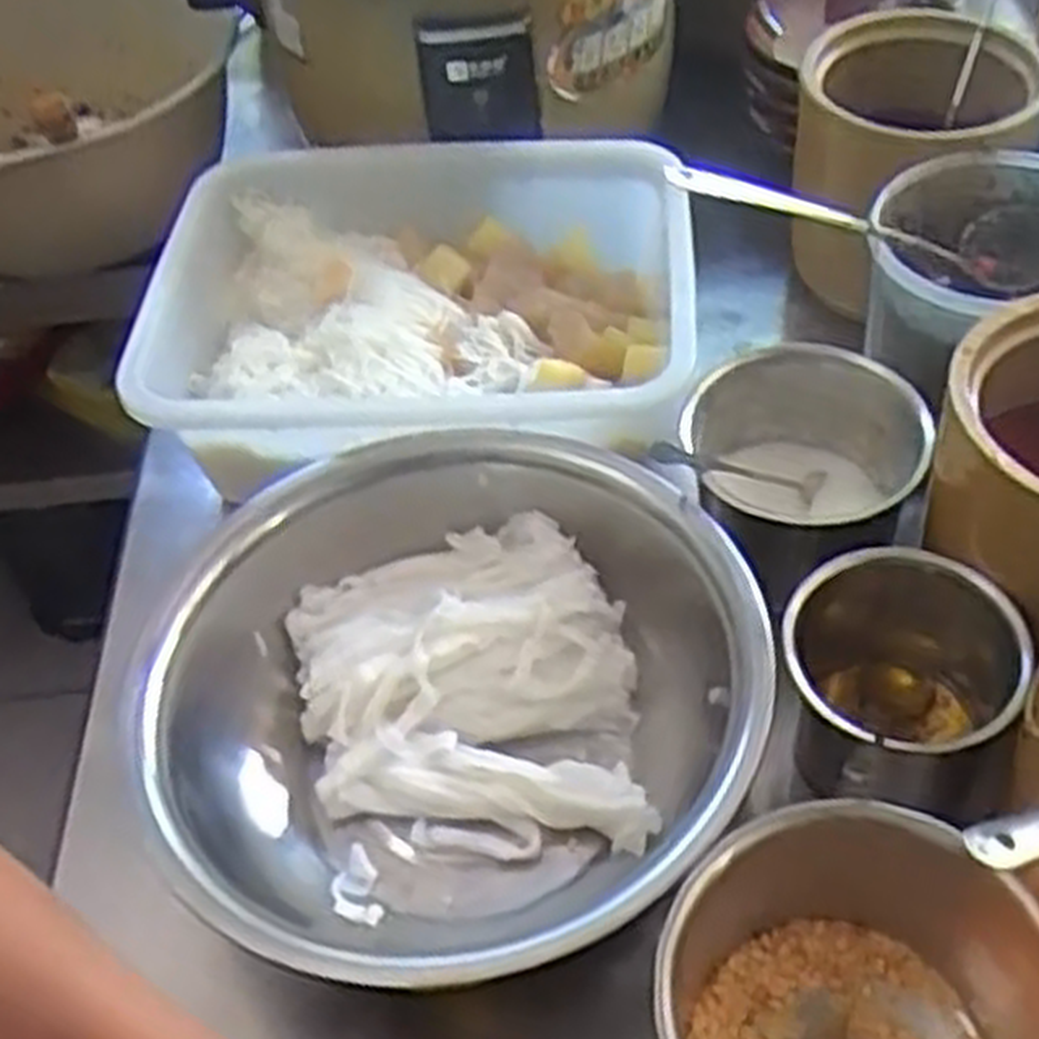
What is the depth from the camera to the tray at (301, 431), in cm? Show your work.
Edges: (122, 351), (696, 290)
Physical span across the line of sight ≈ 37.2 cm
Span in pixels = sqrt((696 - 122)^2 + (351 - 290)^2) = 577 px
Focal length ≈ 1260 px
Depth = focal length * physical span / span in pixels = 1260 * 37.2 / 577 = 81.2 cm
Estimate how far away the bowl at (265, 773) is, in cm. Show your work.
Edges: (136, 707), (775, 707)
Physical span across the line of sight ≈ 32.8 cm
Span in pixels = 775 - 136 = 639 px
Depth = focal length * physical span / span in pixels = 1260 * 32.8 / 639 = 64.7 cm
